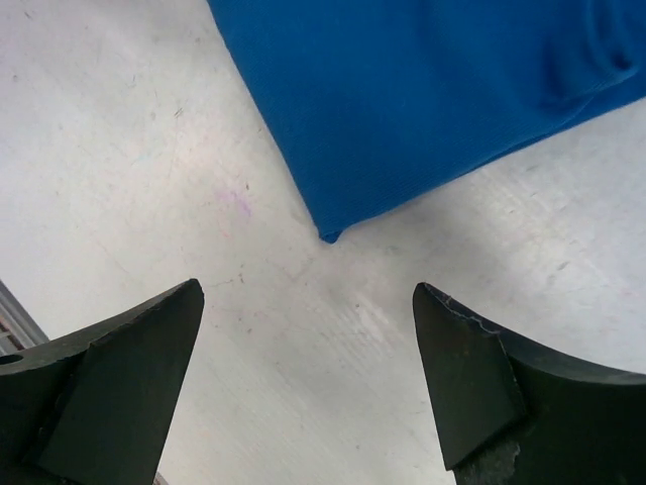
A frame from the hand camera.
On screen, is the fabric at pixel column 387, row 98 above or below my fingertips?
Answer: Above.
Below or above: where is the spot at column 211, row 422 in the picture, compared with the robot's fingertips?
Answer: Below.
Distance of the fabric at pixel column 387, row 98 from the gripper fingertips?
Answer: 10.5 centimeters.
